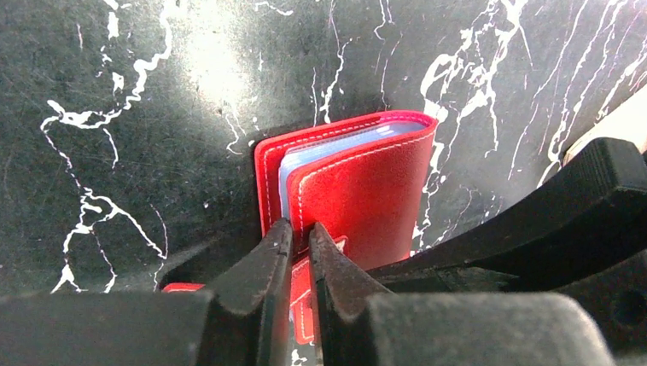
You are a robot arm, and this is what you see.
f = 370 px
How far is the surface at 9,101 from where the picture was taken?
3.6 in.
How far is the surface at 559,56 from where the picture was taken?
8.5 in.
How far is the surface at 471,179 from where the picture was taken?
9.1 in.
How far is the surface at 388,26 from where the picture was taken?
5.6 in.
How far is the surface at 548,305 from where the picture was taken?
1.3 in.
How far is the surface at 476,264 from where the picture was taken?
5.1 in.
